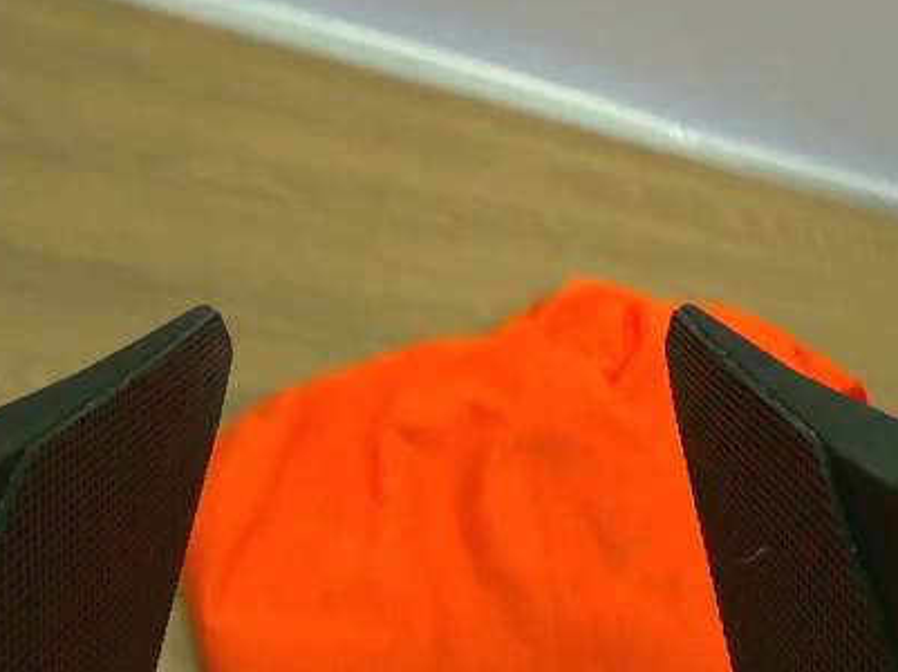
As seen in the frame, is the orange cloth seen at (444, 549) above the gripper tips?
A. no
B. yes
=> A. no
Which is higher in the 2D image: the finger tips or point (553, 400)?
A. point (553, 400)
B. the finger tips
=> B. the finger tips
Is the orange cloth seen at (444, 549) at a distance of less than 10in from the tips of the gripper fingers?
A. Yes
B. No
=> B. No
